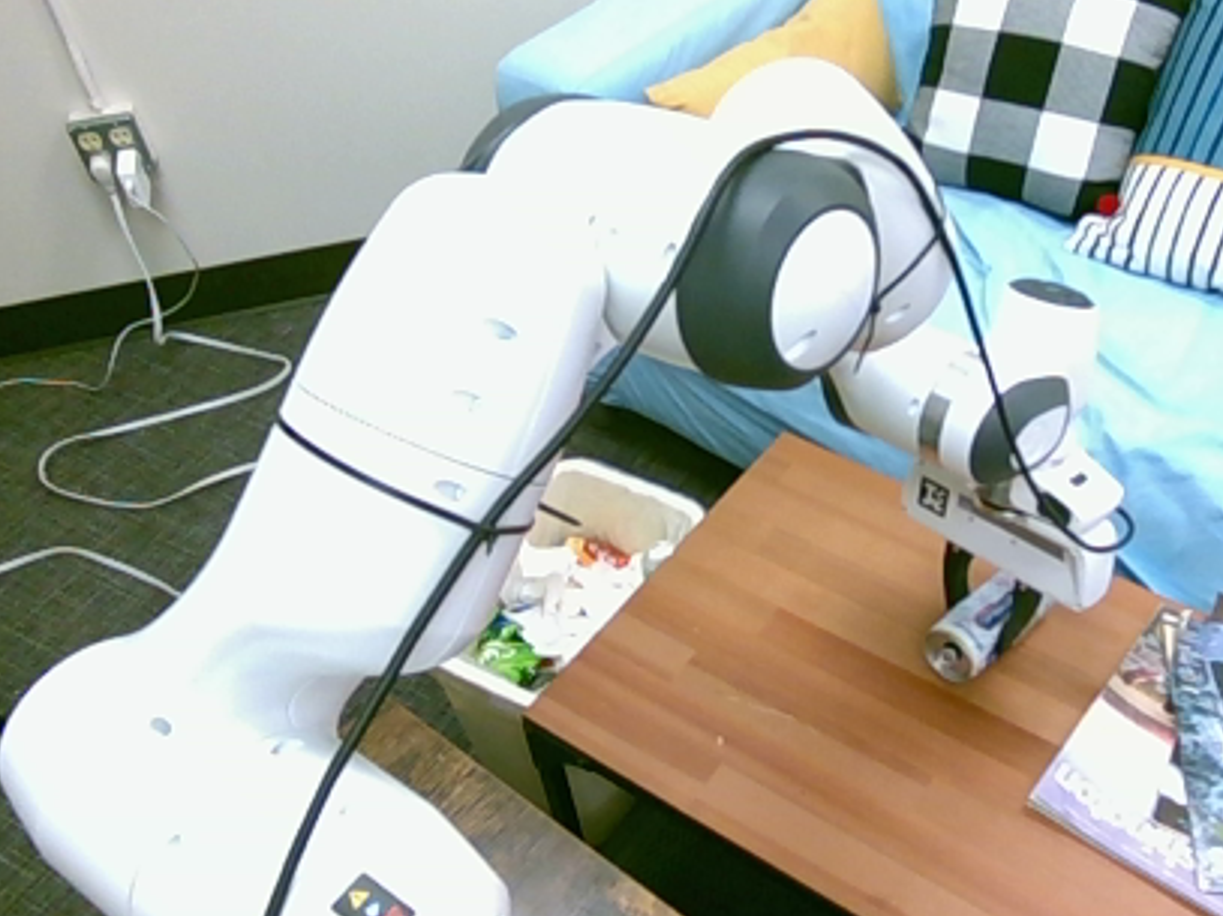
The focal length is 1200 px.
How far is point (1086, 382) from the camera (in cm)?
92.6
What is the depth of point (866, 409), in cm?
90.2
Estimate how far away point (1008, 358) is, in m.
0.863
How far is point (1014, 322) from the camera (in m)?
0.881
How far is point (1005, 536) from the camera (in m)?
1.017
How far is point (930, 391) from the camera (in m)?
0.868
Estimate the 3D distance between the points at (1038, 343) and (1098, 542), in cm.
18.2
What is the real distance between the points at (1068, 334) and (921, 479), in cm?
22.3
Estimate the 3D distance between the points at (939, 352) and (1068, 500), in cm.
16.6
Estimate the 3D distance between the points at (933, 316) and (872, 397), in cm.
22.5
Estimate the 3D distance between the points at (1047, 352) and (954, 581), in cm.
28.4
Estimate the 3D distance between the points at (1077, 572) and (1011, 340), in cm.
21.2
